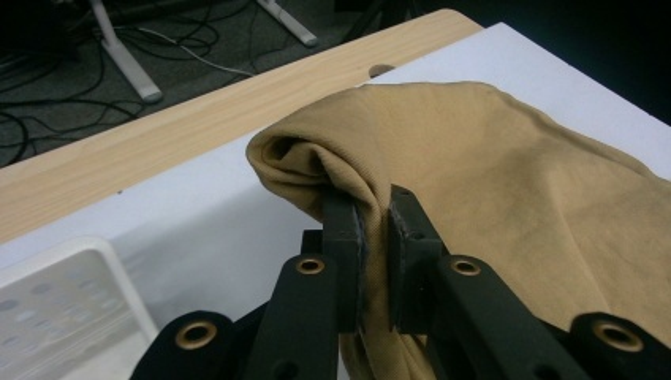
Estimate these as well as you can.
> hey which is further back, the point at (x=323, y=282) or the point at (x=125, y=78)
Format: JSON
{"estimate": "point at (x=125, y=78)"}
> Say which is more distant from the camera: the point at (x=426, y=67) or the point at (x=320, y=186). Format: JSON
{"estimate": "point at (x=426, y=67)"}
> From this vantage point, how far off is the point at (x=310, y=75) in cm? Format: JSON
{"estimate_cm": 45}
